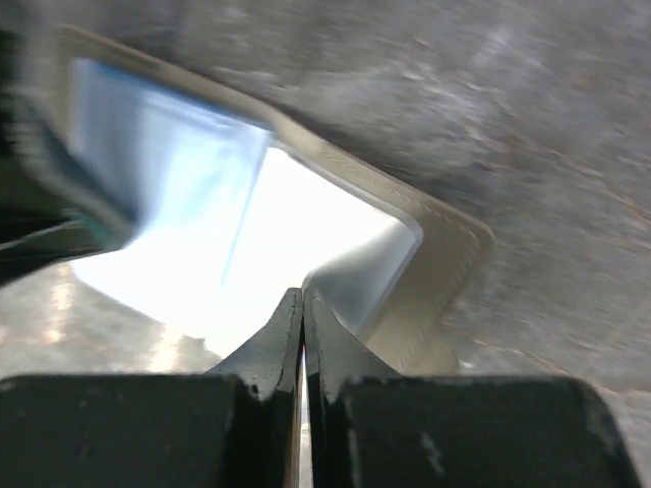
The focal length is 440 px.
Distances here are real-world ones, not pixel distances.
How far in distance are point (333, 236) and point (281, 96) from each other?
51 millimetres

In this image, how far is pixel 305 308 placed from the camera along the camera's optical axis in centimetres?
12.1

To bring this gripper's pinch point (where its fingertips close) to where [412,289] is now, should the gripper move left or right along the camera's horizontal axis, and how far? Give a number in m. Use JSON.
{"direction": "right", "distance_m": 0.038}

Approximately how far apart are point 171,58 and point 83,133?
0.045 m

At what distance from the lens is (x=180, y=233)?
169 mm

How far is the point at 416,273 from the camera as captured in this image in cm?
15.8

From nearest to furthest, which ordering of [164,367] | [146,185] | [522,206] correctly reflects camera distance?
[522,206] < [146,185] < [164,367]

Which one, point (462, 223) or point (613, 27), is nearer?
point (613, 27)

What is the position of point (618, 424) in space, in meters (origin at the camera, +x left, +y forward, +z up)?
(-0.108, 0.164, -0.067)

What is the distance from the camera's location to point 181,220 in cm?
16.6

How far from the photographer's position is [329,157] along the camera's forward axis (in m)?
0.148

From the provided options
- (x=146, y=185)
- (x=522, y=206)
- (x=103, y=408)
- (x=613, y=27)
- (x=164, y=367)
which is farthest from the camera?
(x=164, y=367)

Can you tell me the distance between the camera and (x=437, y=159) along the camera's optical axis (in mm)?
141

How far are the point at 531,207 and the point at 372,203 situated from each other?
5.0cm

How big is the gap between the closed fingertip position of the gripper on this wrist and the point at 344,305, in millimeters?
22

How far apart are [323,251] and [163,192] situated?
6.4cm

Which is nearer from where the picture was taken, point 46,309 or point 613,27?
point 613,27

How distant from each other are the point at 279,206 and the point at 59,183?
0.069 metres

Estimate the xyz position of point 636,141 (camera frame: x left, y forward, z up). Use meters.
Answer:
(-0.088, 0.127, 0.029)

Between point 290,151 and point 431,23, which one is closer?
point 431,23

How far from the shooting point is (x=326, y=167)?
14.8 centimetres

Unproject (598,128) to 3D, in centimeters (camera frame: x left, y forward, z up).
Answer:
(-7.8, 12.8, 3.3)

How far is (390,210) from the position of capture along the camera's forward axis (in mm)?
150

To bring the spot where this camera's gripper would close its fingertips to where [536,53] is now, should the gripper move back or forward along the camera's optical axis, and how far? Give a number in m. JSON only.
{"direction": "back", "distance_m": 0.026}

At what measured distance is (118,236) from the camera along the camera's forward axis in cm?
16.3

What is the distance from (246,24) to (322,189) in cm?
5.8

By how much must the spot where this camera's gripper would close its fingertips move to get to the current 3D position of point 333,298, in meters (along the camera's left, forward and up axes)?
(-0.010, 0.016, -0.003)
